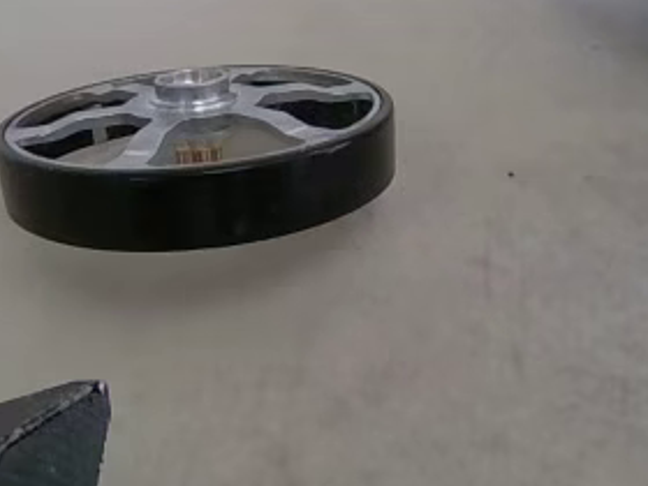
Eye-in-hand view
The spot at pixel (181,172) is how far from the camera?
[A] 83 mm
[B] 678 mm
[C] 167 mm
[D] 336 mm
[C] 167 mm

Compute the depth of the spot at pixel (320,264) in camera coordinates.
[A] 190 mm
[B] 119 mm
[A] 190 mm

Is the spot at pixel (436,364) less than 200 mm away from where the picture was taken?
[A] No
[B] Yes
[B] Yes

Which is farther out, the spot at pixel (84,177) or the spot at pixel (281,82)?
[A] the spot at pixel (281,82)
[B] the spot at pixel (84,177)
[A] the spot at pixel (281,82)

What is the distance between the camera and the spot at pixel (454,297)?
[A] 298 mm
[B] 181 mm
[B] 181 mm

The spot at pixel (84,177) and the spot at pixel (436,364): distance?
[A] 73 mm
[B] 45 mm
[A] 73 mm

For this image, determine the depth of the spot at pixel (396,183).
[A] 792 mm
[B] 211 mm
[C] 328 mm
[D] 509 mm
[B] 211 mm

